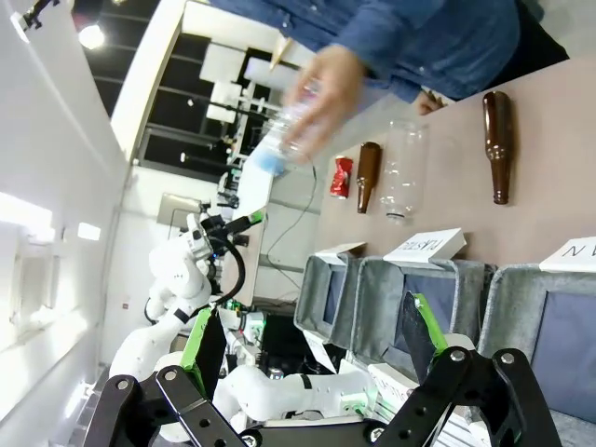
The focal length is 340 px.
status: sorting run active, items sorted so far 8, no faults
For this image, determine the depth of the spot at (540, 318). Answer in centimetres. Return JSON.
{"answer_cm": 34.3}

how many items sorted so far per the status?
8 items

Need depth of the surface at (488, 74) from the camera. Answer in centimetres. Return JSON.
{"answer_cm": 50.4}

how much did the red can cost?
Can't tell the price of the can from a photo.

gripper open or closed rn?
open, fingers spread apart

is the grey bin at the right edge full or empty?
It looks empty in the part that's visible.

